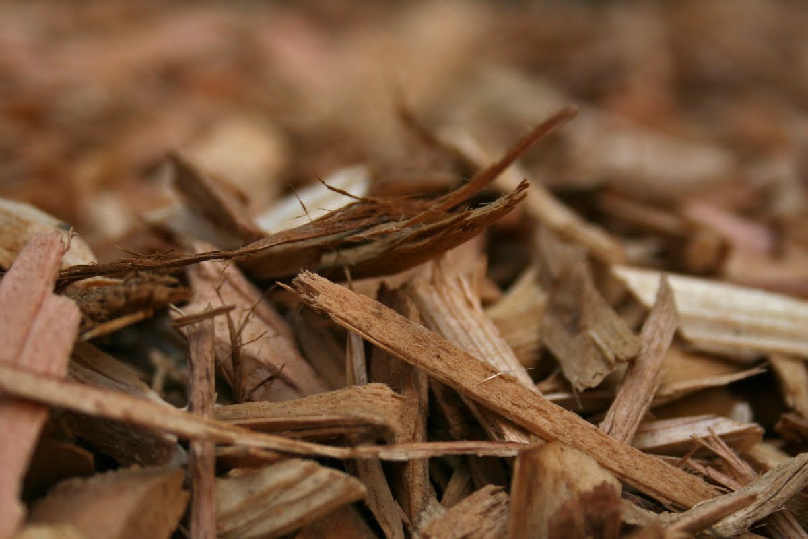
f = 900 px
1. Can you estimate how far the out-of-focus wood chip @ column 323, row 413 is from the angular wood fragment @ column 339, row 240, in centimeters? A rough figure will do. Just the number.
3
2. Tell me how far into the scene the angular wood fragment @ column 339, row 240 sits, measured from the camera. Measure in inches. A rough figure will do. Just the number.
5
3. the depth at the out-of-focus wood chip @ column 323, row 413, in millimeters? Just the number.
112
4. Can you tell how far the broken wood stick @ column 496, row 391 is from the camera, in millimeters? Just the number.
118
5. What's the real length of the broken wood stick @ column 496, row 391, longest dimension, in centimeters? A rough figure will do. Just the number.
6
